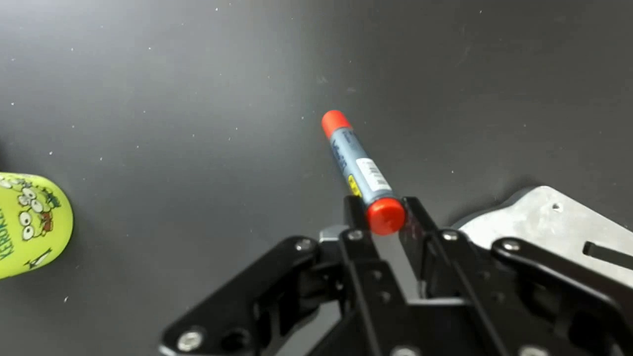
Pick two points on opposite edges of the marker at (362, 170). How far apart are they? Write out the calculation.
True span ≈ 1.7 cm
Opposite edges: (346, 180), (375, 164)
Span in the image = √((375 - 346)² + (180 - 164)²) = 33 px
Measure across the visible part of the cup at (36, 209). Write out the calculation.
True span ≈ 7.8 cm
Opposite edges: (36, 175), (36, 268)
Span in the image = 268 - 175 = 93 px
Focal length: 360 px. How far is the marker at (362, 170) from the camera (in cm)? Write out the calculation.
Distance = focal length × true span / span in the image = 360 × 1.7 / 33 = 18.5 cm
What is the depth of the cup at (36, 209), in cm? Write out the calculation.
Distance = focal length × true span / span in the image = 360 × 7.8 / 93 = 30.2 cm
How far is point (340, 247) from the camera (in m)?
0.122
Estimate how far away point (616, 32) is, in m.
0.325
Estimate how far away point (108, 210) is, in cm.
32.3
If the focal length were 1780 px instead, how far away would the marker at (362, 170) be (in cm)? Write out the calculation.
Distance = focal length × true span / span in the image = 1780 × 1.7 / 33 = 91.7 cm
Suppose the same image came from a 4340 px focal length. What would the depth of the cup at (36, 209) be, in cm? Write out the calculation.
Distance = focal length × true span / span in the image = 4340 × 7.8 / 93 = 364.0 cm
